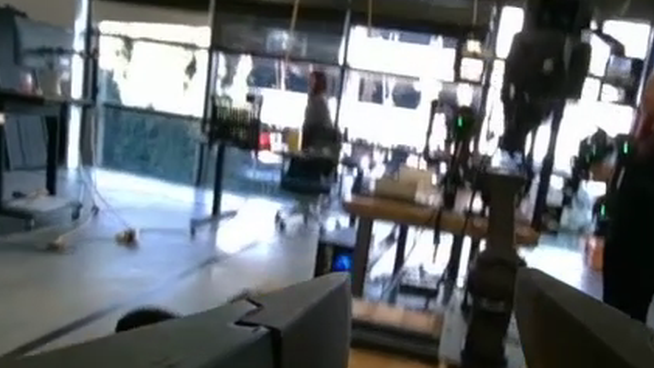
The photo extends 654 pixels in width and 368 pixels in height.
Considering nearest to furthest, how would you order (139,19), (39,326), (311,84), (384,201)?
(384,201), (39,326), (311,84), (139,19)

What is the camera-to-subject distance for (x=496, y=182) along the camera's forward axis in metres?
0.622

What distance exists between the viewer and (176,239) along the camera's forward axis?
392.8 centimetres

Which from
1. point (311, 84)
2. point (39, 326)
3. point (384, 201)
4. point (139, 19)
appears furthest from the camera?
point (139, 19)

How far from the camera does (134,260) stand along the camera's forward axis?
3.396 metres

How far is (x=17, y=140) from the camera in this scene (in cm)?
389.5

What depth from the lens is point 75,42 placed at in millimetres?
4639

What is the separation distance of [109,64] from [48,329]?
10.700 ft

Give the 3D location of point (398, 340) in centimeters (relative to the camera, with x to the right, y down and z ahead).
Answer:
(10.2, 22.2, 69.6)

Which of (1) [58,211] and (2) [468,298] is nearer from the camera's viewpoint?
(2) [468,298]

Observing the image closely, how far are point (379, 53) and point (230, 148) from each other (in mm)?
1516

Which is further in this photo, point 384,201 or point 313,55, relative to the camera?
point 313,55

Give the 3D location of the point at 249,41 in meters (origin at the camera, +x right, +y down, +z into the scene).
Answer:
(-0.691, -1.303, 4.766)

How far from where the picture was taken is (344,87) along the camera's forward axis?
4482 mm

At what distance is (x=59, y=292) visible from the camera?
9.048 feet

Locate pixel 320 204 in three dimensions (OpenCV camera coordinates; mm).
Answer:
(-39, 174, 4304)

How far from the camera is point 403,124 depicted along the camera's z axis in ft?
14.273

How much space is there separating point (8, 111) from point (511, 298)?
377.3 centimetres

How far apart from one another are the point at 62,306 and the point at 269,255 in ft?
4.777

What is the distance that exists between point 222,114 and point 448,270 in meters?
2.249

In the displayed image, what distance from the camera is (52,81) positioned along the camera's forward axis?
169.73 inches

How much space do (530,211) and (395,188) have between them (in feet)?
1.845
